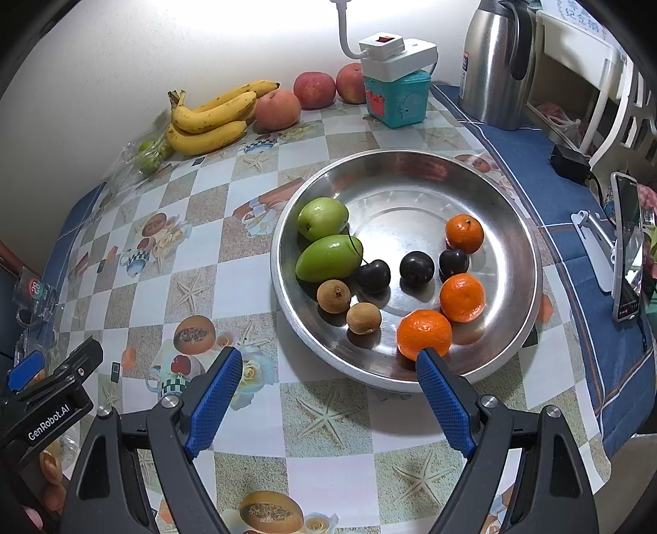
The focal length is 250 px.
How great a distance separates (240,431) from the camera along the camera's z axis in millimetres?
173

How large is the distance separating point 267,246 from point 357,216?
95 mm

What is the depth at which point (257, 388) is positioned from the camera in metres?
0.187

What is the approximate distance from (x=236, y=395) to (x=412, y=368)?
14.3 centimetres

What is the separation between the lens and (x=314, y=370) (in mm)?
189

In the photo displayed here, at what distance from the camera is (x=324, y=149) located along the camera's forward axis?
30.0 centimetres

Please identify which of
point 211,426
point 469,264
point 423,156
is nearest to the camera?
point 211,426

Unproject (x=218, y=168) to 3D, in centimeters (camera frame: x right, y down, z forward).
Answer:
(-16.0, -16.9, 32.1)

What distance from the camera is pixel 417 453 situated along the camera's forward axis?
0.147 metres

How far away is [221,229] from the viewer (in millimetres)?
268

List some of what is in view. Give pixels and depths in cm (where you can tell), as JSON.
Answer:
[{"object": "phone", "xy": [626, 247]}, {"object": "steel kettle", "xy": [499, 66]}, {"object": "power strip", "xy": [400, 61]}, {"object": "steel bowl", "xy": [411, 173], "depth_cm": 24.4}]

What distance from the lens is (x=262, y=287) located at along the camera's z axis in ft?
0.748

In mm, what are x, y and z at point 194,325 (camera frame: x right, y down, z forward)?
(-131, 42, 222)

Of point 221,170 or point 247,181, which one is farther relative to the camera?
point 221,170

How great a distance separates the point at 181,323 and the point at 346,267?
0.575 ft

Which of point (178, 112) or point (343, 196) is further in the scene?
point (178, 112)

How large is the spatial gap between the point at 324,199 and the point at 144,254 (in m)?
0.259

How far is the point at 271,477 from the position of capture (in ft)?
0.498
